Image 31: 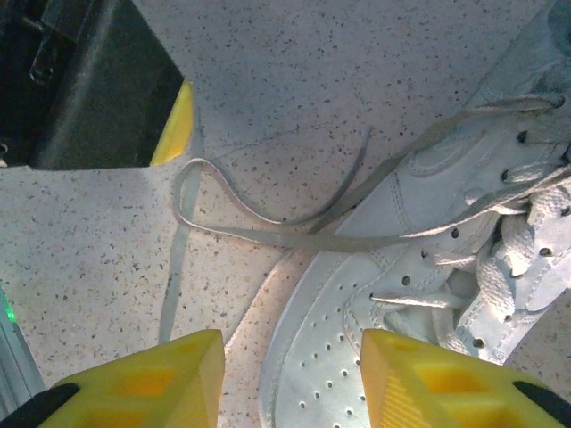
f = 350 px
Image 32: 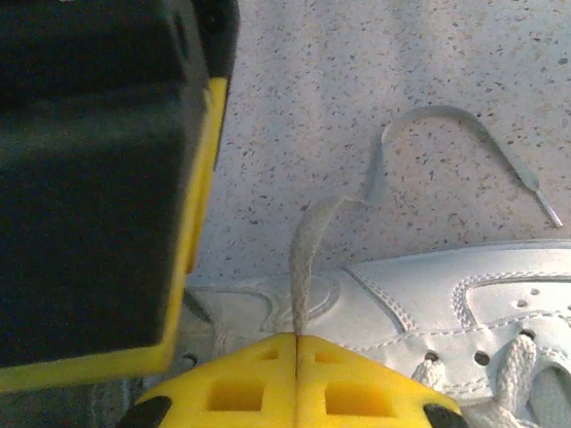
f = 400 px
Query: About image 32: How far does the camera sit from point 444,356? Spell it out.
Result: eleven centimetres
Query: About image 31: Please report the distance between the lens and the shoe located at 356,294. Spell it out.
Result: fourteen centimetres
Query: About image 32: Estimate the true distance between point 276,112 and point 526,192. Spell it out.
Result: fifteen centimetres
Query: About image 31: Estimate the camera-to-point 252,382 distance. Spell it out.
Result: twenty centimetres
